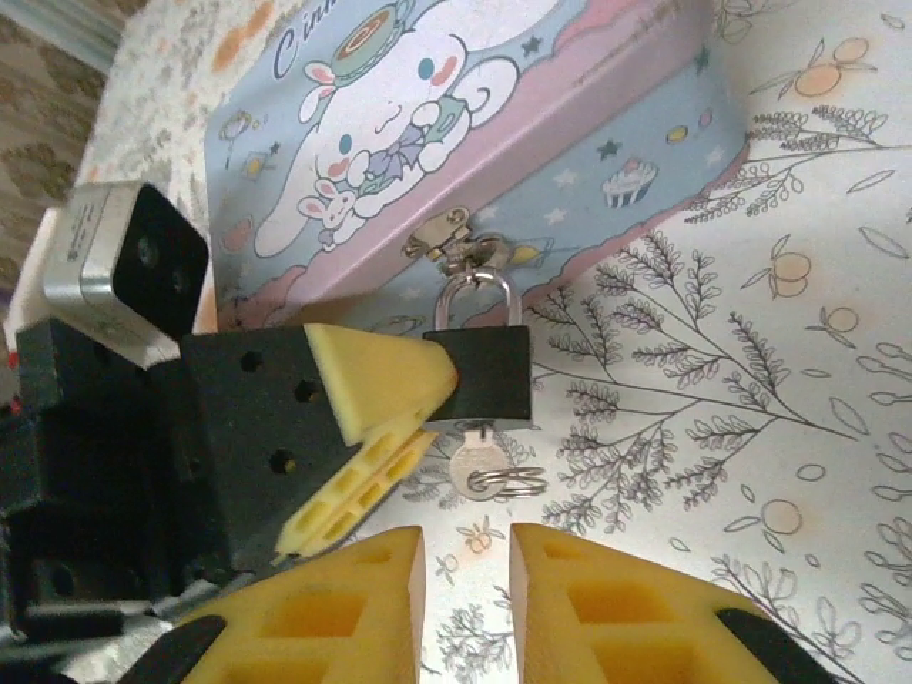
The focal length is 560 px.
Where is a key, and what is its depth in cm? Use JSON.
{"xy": [473, 462], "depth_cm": 15.2}
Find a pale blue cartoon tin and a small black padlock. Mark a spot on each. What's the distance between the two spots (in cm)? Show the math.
Pale blue cartoon tin: pixel (470, 143), depth ≈ 14.4 cm
Small black padlock: pixel (485, 374), depth ≈ 15.4 cm
Gap across the image ≈ 6.0 cm
Depth gap = 15.4 - 14.4 = 1.0 cm
Straight-line distance = √(gap across the image² + depth gap²) = √(6.0² + 1.0²) = 6.1 cm
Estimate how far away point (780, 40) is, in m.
0.178
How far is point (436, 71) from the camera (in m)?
0.158
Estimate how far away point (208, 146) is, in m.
0.235
